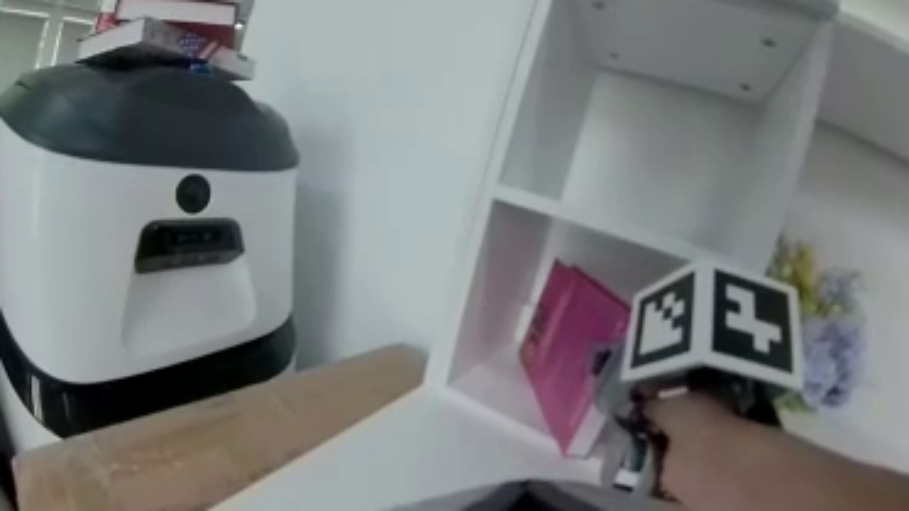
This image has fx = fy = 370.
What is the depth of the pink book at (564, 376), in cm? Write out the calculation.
Physical span ~ 19.2 cm
Edges: (551, 431), (588, 277)
Apparent span = sqrt((588 - 551)**2 + (431 - 277)**2) = 158 px
Depth = focal length * physical span / apparent span = 370 * 19.2 / 158 = 45.0 cm
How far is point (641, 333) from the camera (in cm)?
22.0
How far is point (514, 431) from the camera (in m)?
0.407
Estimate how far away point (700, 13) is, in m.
0.293
